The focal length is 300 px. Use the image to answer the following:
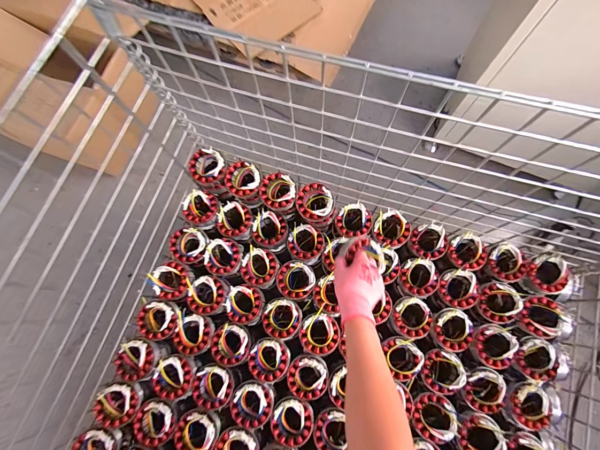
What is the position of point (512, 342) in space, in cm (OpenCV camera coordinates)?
(44.7, 24.7, 62.9)

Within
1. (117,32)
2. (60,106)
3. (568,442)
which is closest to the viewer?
(60,106)

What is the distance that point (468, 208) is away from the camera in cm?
59.3

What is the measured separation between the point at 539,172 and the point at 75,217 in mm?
694

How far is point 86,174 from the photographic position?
44.3 cm

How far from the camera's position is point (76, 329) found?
0.51m

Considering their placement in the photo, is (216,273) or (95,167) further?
(216,273)

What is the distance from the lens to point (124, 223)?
54.9 cm

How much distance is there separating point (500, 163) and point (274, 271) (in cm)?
47.6

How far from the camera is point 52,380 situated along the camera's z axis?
19.59 inches

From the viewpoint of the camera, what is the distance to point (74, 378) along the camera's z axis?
21.49 inches

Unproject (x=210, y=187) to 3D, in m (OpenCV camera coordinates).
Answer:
(-0.218, -0.091, 0.732)

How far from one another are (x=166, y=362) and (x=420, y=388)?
0.57 m

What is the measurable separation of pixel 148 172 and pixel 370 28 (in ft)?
4.10

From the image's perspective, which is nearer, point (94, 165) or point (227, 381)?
point (94, 165)

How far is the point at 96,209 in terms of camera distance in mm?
480

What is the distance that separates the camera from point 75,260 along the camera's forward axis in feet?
1.54

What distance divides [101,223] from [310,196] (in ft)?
1.38

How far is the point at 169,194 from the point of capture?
2.153 ft

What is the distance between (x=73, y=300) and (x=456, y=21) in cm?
169.6

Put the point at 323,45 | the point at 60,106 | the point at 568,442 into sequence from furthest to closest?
the point at 323,45
the point at 568,442
the point at 60,106

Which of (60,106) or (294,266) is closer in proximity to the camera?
(60,106)

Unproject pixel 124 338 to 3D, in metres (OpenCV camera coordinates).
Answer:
(-0.377, 0.244, 0.645)
